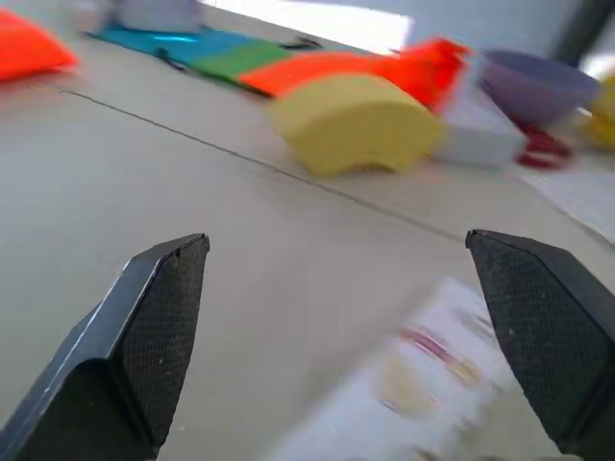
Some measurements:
Q1. Any idea how far the surface at [571, 281] is from the surface at [530, 159] in millimeters? A rough figure will do.
A1. 356

Q2. what depth is the surface at [381, 168] at
(in millimeters) A rough figure will do.
A2. 318

Q3. what is distance between the surface at [553, 177] and the surface at [118, 305]
(in millimeters) A rough figure will do.
A3. 410

Q4. Which is nearer to the camera, would you say: the surface at [423, 324] or the surface at [530, 159]?
A4. surface at [423, 324]

Q5. Is distance camera to the surface at [571, 281] smaller than 50 mm?
A5. No.

Q6. The surface at [553, 177] and the surface at [118, 305]: which of them is farther from the lens?
A6. surface at [553, 177]

Q7. The surface at [432, 438] is how far from the camera in millimeters? A rough figure will do.
A7. 146

Q8. How far is the surface at [423, 324] away from the surface at [381, 168] in millimeters? A rough figure will do.
A8. 161

